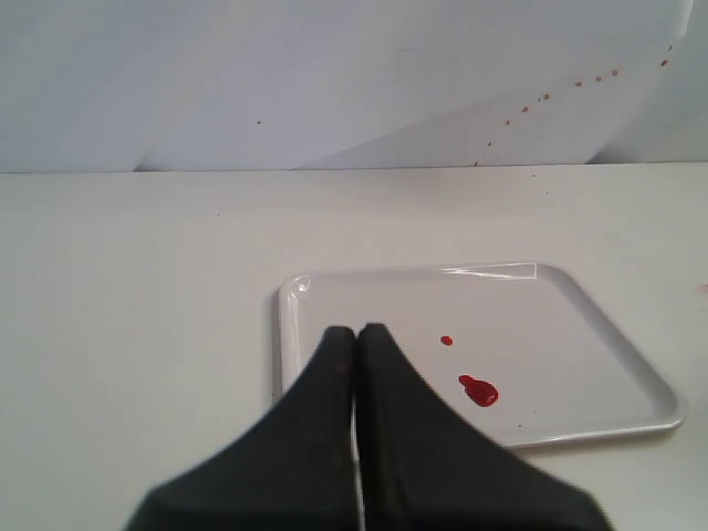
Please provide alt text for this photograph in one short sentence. A dark gripper is positioned in front of a pale, shallow tray containing two red patches.
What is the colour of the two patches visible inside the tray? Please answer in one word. Red
Quick one: depth of the tray located at [575, 333], in cm? Digits only. 41.8
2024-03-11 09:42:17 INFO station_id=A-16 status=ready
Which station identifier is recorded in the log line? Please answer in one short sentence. The recorded station identifier is A-16.
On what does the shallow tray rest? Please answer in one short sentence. The tray rests on a pale, flat surface.
